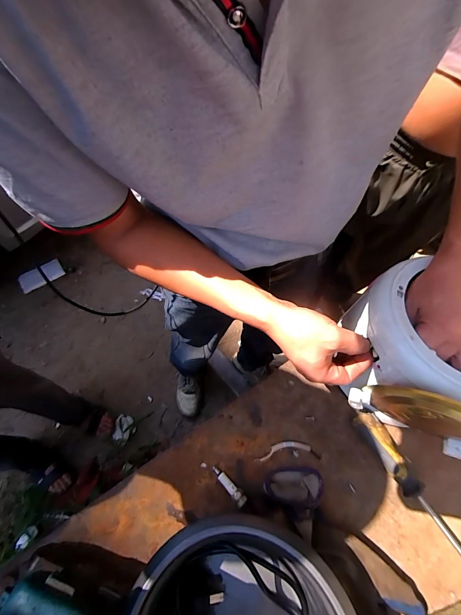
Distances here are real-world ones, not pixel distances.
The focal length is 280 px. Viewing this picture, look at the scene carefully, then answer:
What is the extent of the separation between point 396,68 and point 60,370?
4.584 ft

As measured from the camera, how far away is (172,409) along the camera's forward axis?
3.928 ft

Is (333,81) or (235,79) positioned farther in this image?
(333,81)

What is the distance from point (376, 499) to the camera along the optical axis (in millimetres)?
358

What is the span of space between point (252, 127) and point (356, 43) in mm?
85

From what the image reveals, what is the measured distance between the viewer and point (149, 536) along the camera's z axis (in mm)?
319

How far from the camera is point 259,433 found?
38.2 centimetres

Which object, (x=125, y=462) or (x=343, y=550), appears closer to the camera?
(x=343, y=550)

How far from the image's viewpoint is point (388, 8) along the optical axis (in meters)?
0.179

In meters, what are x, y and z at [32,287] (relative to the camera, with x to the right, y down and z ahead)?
(-1.034, -0.104, 1.423)

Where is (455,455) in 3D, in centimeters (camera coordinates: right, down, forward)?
(25.7, 17.0, 33.2)

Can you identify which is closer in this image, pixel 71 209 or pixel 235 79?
pixel 235 79

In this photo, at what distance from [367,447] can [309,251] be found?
0.275m

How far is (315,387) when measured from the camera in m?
0.419

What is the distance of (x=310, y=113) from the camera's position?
22.2 cm

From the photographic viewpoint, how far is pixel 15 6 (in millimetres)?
138

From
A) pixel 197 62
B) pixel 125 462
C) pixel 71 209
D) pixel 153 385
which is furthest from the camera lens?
pixel 153 385

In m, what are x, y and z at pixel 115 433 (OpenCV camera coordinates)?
(-0.461, 0.503, 1.103)

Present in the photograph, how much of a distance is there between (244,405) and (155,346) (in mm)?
1019

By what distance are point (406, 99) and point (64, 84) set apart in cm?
26.8

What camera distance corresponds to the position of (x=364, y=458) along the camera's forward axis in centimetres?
37.9

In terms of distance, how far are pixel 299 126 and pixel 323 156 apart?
0.041m

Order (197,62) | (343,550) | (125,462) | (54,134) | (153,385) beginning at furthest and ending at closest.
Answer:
(153,385) > (125,462) > (343,550) > (54,134) > (197,62)
